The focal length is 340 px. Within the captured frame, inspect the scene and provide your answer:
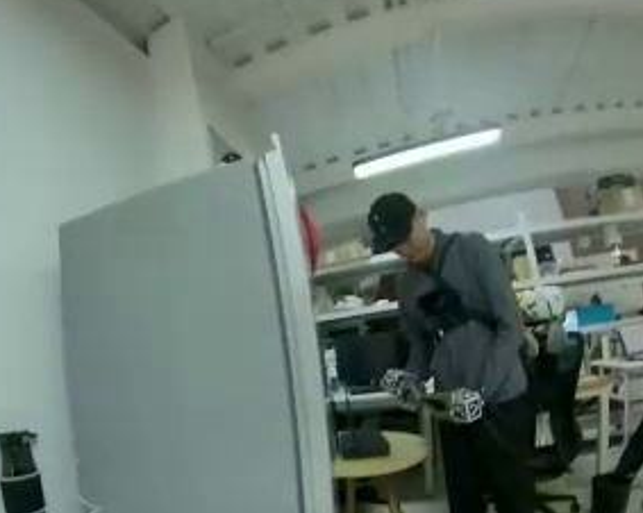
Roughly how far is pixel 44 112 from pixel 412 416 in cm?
283.3

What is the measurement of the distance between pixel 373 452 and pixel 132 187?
4.434ft

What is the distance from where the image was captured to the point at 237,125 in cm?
193.8

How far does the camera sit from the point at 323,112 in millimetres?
2764

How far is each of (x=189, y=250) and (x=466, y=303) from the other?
0.987 meters

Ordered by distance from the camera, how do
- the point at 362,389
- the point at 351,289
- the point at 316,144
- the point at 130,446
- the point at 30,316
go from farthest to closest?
the point at 351,289
the point at 316,144
the point at 362,389
the point at 30,316
the point at 130,446

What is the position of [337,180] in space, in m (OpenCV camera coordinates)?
(0.162, -0.725, 3.521)

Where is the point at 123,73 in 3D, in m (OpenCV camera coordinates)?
(-0.795, -0.884, 1.376)

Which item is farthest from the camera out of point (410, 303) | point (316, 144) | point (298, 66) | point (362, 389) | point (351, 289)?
point (351, 289)

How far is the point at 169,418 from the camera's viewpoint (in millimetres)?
563

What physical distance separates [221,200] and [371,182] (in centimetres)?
307.1

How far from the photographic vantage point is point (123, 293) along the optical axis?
2.073 feet

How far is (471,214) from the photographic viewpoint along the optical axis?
139.77 inches

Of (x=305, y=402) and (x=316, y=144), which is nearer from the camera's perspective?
(x=305, y=402)

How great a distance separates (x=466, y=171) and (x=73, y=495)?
3.651 metres

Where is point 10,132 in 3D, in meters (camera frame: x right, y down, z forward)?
(-0.790, -0.415, 0.709)

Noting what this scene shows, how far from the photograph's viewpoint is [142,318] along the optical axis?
61.7cm

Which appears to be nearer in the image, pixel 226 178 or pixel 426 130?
pixel 226 178

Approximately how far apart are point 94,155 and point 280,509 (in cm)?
120.7

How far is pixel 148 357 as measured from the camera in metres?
0.596

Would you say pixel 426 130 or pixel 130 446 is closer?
pixel 130 446

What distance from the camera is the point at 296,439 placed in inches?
21.70

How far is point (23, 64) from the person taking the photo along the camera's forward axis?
81.8cm
